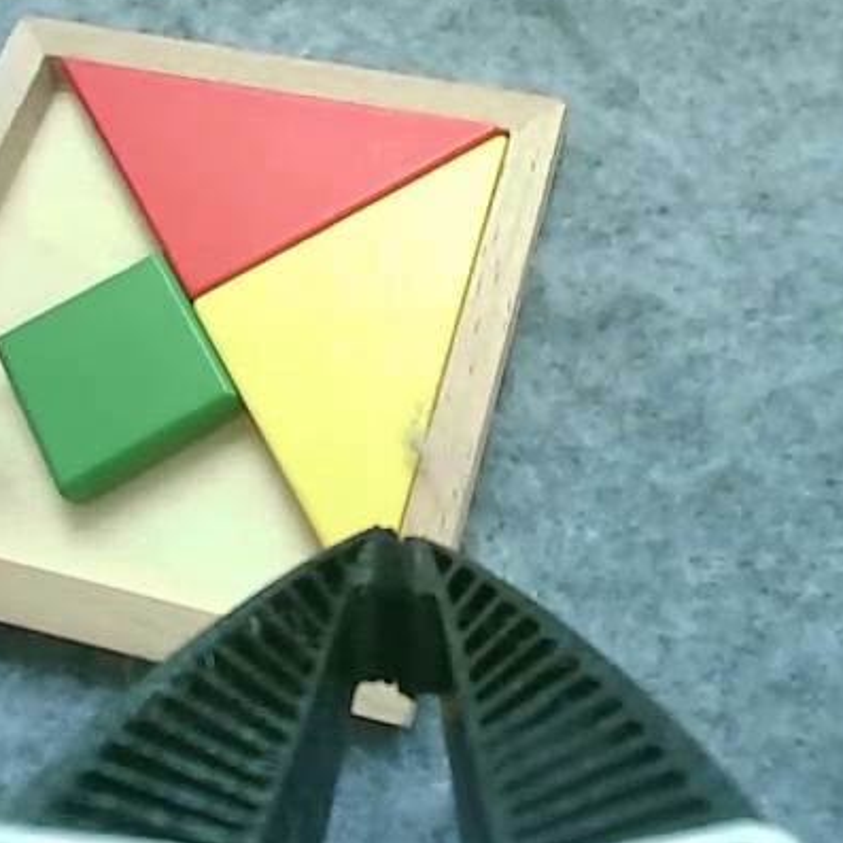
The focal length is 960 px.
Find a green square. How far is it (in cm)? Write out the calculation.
Location: (122, 381)
Edge pixels: (29, 426), (204, 334)
Apparent size = √((204 - 29)² + (426 - 334)²) = 198 px
Real size ≈ 3.4 cm
Depth = focal length × real size / apparent size = 960 × 3.4 / 198 = 16.5 cm
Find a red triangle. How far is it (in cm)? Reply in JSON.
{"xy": [238, 173], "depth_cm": 18.7}
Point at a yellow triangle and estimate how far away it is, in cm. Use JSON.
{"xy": [334, 334], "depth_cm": 17.2}
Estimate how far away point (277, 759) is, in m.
0.085
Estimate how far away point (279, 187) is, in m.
0.185
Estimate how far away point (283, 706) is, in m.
0.093
